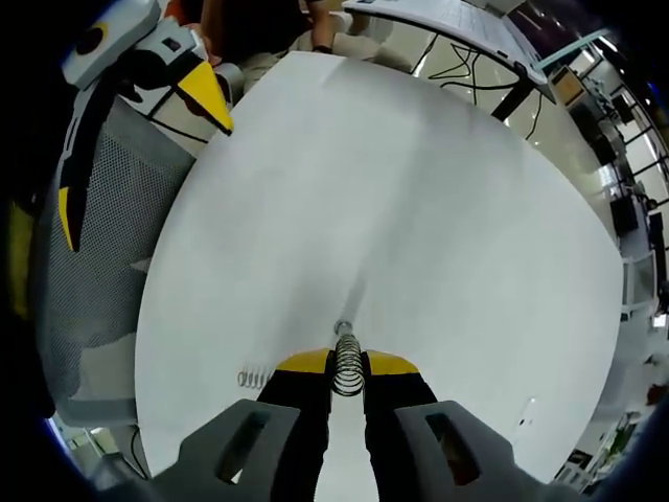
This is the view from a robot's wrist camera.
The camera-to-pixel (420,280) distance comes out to 215 mm.
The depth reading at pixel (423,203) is 229 mm.
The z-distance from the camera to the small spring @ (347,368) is 98 mm.
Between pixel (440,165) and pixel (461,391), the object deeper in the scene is pixel (440,165).
